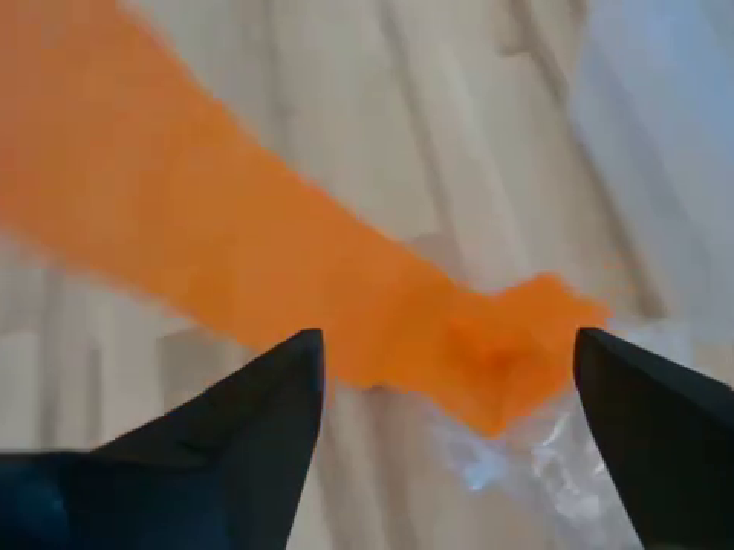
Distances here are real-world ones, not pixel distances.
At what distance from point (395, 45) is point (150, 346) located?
1.006ft

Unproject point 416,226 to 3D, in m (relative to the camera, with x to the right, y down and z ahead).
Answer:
(0.037, -0.035, 0.362)

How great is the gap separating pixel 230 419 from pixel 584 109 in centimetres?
39.3

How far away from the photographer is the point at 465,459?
30.4 centimetres

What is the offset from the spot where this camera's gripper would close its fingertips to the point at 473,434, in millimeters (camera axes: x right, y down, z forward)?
(48, 83, 200)

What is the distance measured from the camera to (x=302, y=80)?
418 millimetres

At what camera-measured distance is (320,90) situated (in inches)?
16.25

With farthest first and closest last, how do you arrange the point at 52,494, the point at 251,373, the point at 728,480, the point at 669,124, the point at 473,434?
the point at 669,124, the point at 473,434, the point at 251,373, the point at 728,480, the point at 52,494

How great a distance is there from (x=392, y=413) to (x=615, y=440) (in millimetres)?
242

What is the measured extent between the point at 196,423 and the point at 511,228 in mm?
318

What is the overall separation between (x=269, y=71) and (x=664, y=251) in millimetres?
344

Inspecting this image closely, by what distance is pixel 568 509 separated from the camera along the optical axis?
287 mm

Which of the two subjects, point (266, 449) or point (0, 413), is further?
point (0, 413)

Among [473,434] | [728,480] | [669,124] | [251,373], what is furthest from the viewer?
[669,124]

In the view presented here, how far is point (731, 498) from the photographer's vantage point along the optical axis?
0.06 metres

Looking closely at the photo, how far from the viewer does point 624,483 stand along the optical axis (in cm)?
8.4

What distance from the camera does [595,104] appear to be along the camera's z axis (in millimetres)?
377

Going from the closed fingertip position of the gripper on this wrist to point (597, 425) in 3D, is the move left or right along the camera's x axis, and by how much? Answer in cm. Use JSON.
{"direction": "right", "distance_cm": 2.6}

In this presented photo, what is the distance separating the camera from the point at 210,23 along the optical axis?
44.9cm

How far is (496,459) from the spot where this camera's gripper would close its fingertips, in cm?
22.5

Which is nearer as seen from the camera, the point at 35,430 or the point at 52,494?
the point at 52,494

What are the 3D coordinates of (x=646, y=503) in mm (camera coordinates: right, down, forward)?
(46, 38, 78)

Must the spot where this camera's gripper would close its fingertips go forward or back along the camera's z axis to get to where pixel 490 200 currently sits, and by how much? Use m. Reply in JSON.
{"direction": "forward", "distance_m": 0.254}

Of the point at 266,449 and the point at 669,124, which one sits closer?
the point at 266,449

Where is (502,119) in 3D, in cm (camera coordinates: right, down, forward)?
(10.7, -12.3, 38.3)

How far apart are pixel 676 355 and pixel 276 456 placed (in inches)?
12.54

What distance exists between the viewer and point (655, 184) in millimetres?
349
